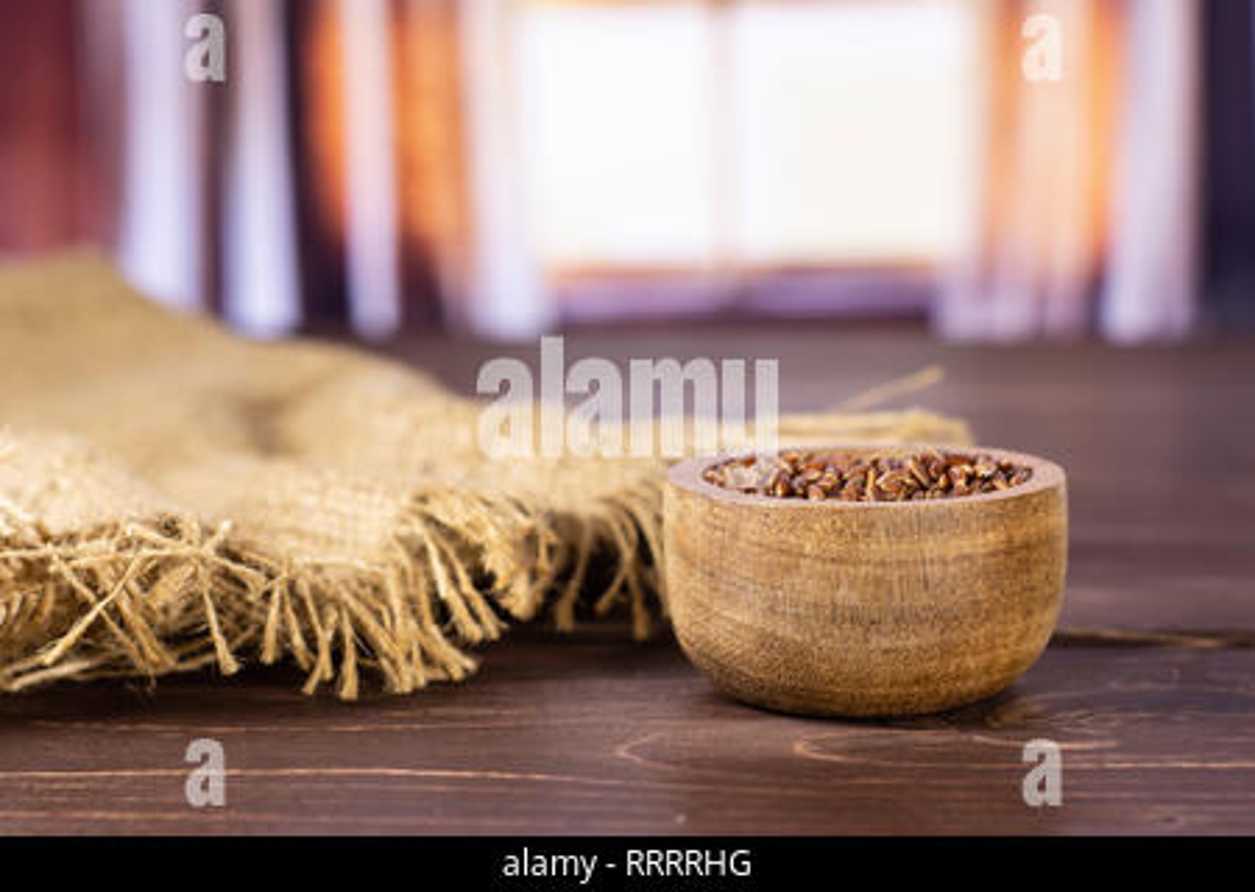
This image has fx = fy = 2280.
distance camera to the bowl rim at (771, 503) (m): 0.456
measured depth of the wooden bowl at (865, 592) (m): 0.453
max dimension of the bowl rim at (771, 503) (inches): 3.3
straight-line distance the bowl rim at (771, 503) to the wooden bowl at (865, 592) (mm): 26
